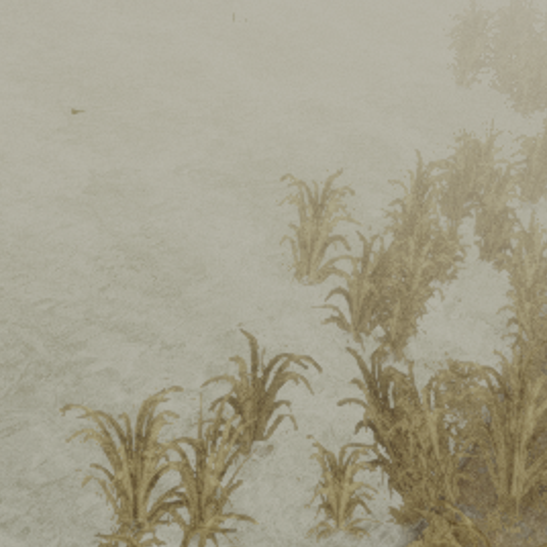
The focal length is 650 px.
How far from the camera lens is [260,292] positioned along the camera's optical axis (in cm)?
928

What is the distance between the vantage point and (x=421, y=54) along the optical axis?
59.7 feet

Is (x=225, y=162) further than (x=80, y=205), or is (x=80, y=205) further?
(x=225, y=162)

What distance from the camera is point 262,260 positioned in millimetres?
9874

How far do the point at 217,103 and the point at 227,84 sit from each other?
106 cm

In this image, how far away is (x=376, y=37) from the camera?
18.9 metres

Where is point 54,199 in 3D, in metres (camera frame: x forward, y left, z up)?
(10.73, 3.18, 1.19)

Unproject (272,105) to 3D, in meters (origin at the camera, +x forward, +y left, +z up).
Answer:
(14.33, -0.04, 3.72)

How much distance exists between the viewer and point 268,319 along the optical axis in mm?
8853

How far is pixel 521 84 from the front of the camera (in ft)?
48.7

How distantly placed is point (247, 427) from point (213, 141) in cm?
753

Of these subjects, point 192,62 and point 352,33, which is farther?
point 352,33

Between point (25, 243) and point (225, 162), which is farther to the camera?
point (225, 162)

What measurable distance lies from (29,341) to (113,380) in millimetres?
1148

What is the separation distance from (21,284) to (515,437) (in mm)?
6394

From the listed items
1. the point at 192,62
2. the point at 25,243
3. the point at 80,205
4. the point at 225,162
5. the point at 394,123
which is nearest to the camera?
the point at 25,243

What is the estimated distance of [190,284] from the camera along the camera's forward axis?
932cm

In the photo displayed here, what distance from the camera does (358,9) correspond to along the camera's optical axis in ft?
69.2

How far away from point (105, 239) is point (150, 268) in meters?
0.92

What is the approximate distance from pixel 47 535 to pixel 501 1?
2526 cm

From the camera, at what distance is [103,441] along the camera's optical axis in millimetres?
5646

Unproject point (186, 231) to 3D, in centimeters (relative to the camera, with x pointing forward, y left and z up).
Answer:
(1032, 121, 67)

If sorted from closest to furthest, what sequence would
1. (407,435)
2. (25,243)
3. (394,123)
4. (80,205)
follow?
(407,435) → (25,243) → (80,205) → (394,123)
